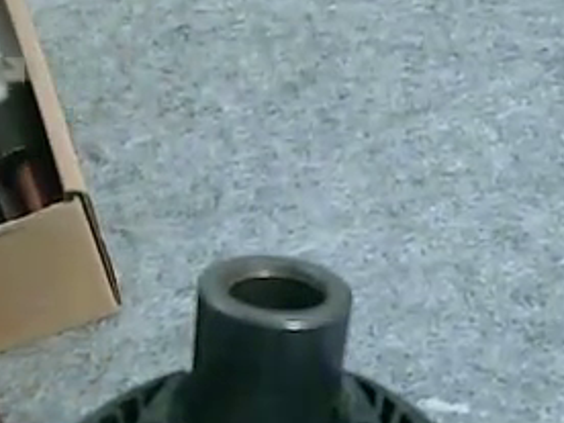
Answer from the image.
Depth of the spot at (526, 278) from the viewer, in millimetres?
~259 mm
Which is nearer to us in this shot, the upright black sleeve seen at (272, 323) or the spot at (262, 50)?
The upright black sleeve seen at (272, 323)
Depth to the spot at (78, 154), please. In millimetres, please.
~299 mm
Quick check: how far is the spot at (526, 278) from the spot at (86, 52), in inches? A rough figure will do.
~7 in
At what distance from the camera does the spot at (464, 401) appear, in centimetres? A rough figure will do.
~24 cm
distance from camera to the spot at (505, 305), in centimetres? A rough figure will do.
~25 cm
